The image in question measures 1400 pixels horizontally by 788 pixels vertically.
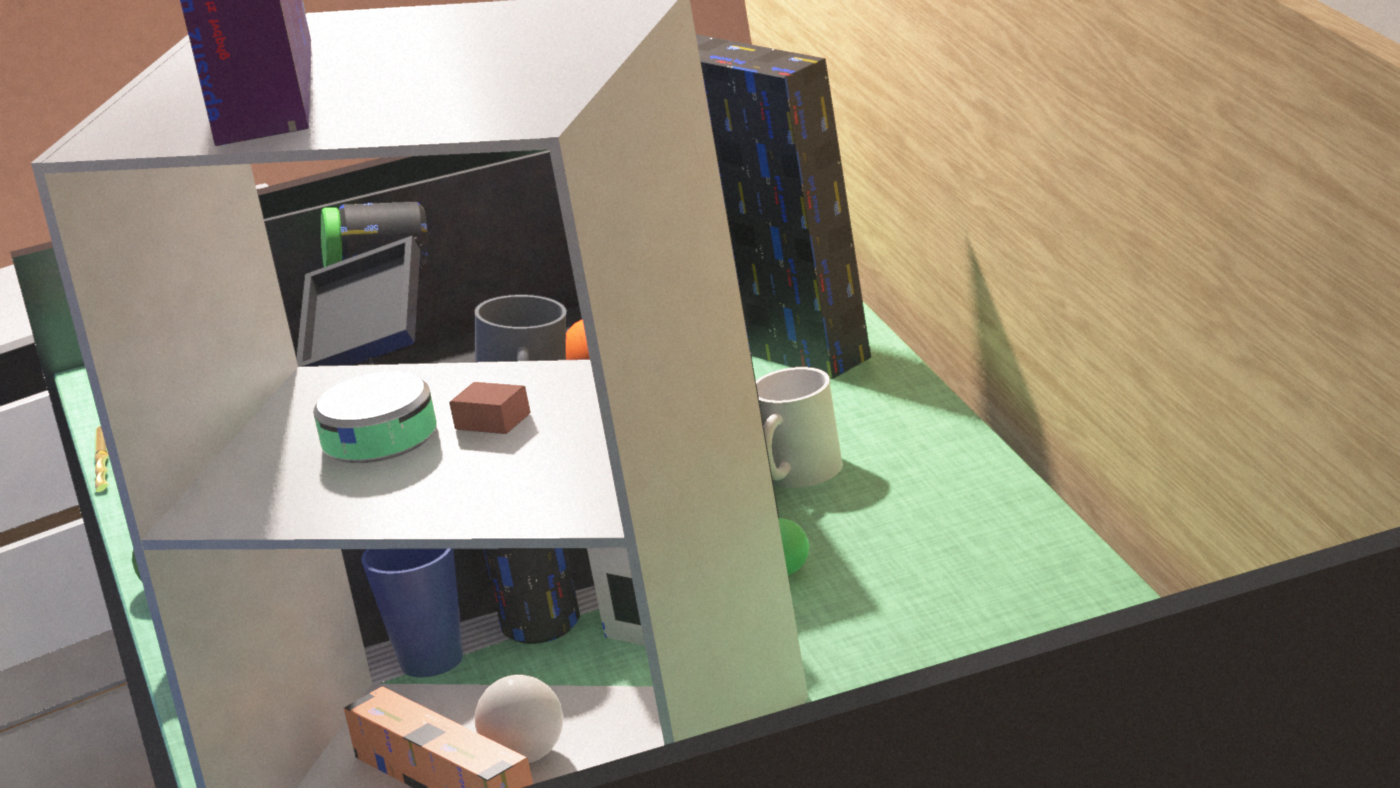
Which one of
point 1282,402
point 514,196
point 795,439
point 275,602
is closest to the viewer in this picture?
point 1282,402

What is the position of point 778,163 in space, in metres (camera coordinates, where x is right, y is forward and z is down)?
(0.071, 2.901, -0.209)

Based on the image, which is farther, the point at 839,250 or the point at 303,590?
the point at 839,250

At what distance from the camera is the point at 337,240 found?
305.0 centimetres

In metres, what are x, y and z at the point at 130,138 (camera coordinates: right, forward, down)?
(-0.376, 2.113, -0.169)

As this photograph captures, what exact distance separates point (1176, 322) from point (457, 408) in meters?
0.546

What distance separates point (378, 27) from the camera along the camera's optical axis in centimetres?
224.9

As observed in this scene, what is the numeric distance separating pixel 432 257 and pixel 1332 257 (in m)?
1.273

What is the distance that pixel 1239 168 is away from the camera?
7.217ft

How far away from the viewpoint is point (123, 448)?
7.188 feet

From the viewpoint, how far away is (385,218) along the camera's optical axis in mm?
3060

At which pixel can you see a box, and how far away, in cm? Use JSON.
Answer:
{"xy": [785, 205], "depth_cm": 291.8}

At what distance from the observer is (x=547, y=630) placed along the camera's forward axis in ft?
8.477

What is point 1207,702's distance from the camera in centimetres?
171.4

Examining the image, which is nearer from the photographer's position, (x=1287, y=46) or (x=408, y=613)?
(x=1287, y=46)

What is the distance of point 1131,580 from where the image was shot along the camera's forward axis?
2.530 m

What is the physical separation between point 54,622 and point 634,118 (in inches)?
71.38

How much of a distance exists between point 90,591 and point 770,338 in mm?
1090
